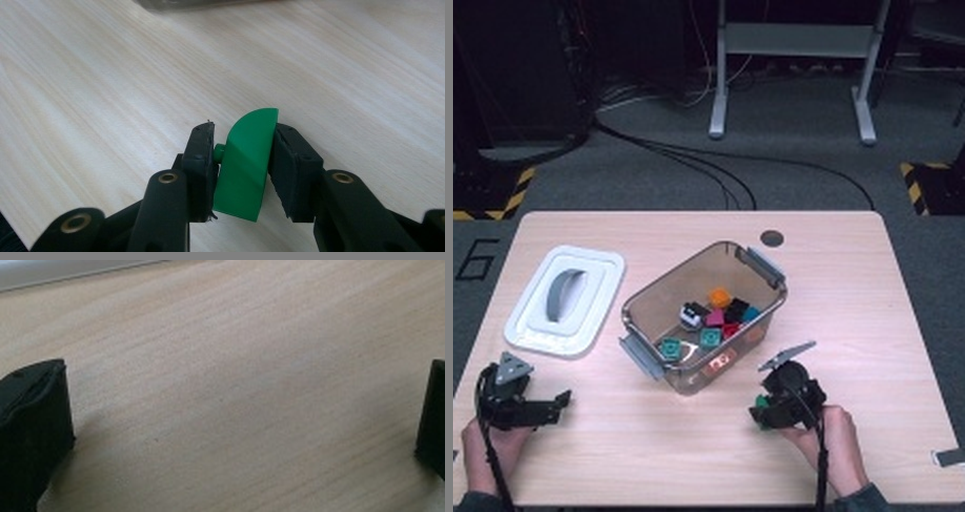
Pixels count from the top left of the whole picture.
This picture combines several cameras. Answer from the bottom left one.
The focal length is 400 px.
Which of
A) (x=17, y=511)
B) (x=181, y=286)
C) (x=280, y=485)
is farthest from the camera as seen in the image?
(x=181, y=286)

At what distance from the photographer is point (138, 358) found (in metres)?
0.11

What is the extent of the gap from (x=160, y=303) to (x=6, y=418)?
6.3 cm

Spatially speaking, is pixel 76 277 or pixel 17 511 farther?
pixel 76 277

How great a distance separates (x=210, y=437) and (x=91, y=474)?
0.03 m

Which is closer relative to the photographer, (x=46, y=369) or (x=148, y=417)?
(x=46, y=369)

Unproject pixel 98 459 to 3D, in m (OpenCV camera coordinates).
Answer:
(-0.031, 0.018, 0.101)

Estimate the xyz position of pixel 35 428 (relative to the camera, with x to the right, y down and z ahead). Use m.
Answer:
(-0.035, 0.008, 0.075)

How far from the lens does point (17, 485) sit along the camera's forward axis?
7.0cm

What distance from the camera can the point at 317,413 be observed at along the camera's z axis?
107mm

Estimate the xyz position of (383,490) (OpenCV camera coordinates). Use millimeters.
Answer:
(39, 25, 99)

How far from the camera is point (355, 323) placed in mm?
118

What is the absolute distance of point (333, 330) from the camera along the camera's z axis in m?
0.12

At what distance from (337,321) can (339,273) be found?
18 millimetres

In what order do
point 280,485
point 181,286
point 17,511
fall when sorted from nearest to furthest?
point 17,511 < point 280,485 < point 181,286

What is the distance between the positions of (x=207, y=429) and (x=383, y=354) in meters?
0.05

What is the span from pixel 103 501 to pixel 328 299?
8.5 cm

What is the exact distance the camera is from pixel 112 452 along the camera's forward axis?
101 mm

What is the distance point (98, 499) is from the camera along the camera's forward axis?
0.318 ft

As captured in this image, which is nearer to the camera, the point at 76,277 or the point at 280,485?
the point at 280,485

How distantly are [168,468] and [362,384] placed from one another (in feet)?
0.19

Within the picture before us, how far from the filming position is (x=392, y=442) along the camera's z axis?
10.4 cm

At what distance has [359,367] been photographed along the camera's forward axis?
0.11 m
